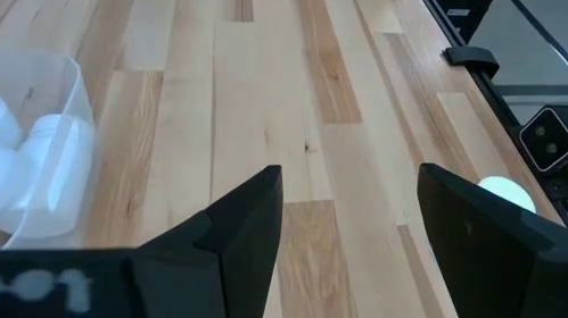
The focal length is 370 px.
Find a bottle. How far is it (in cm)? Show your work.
Position in the image: (57, 148)
Endpoints: (28, 237), (74, 117)
Apparent span = √((74 - 28)² + (237 - 117)²) = 129 px
True span ≈ 7.3 cm
Distance from the camera = focal length · true span / apparent span = 370 · 7.3 / 129 = 20.9 cm
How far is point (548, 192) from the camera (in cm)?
31.1
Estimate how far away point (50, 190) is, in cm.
20.2
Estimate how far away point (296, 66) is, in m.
0.375
